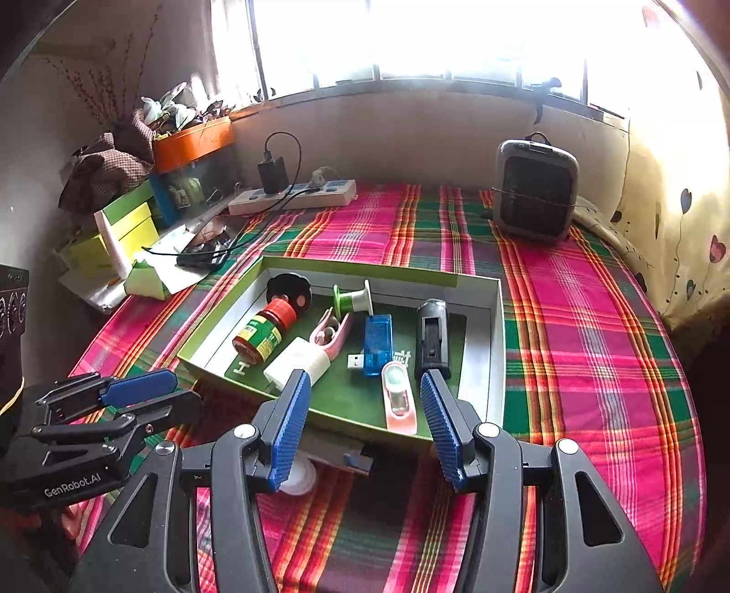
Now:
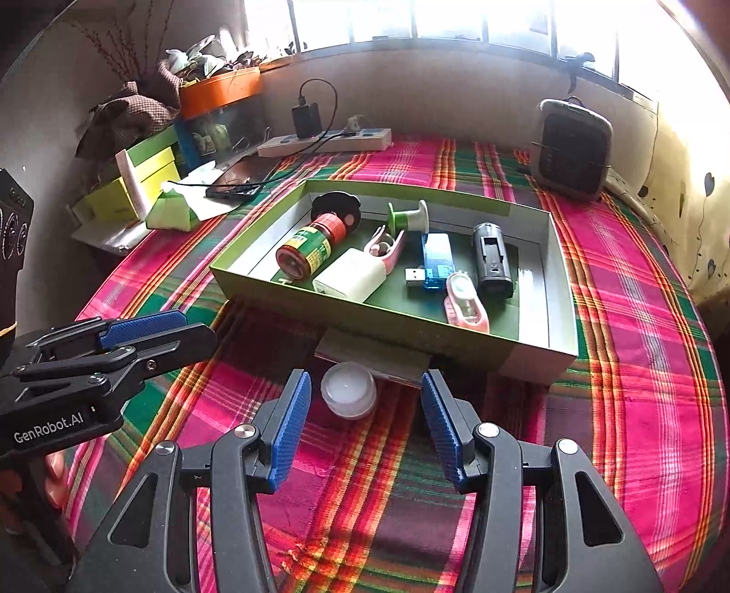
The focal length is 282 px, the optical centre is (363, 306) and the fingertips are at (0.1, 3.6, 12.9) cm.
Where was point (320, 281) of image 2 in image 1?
[269, 374]
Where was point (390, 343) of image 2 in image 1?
[328, 431]
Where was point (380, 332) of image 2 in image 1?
[319, 423]
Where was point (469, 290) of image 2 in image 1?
[401, 382]
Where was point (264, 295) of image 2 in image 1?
[223, 383]
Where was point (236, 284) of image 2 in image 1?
[199, 373]
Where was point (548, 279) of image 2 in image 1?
[492, 353]
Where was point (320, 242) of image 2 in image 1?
[269, 331]
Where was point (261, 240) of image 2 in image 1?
[221, 324]
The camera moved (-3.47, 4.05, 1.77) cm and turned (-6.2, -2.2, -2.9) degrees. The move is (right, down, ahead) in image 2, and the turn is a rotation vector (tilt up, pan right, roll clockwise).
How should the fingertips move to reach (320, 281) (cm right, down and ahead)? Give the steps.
Same point in image 1: (269, 374)
Lens distortion: too large to triangulate
Depth by eye ≈ 18.1 cm
Right of the camera = (x - centre x) * depth / focal length = (320 - 363) * 18.1 / 282 = -2.8 cm
Down from the camera = (y - centre y) * depth / focal length = (281 - 306) * 18.1 / 282 = -1.6 cm
Offset = (right, down, depth) - fingertips = (-2.8, -1.6, 18.1) - (0.1, 3.6, 12.9) = (-2.9, -5.2, 5.2) cm
Would closing now pinch that exact spot? no
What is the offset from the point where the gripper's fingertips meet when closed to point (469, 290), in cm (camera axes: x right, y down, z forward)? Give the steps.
Same point in image 1: (401, 382)
Lens distortion: small
With the camera's turn undone = (401, 382) rotated by (6.2, 2.2, 2.9) degrees = (408, 352)
Disparity in y = 352 - 290 = 62 px
Pixels from centre = 352 - 306 = 46 px
Depth = (focal length * move down - pixels from centre * move ahead) / disparity = (282 * 4.05 - 46 * 1.77) / 62 = (1142.1 - 81.42) / 62 = 1060.68 / 62 = 17.1 cm
Right of the camera ≈ 6.8 cm
Down from the camera ≈ -1.0 cm
Offset = (right, down, depth) - fingertips = (6.8, -1.0, 17.1) - (0.1, 3.6, 12.9) = (6.7, -4.6, 4.2) cm
Would closing now pinch that exact spot? no
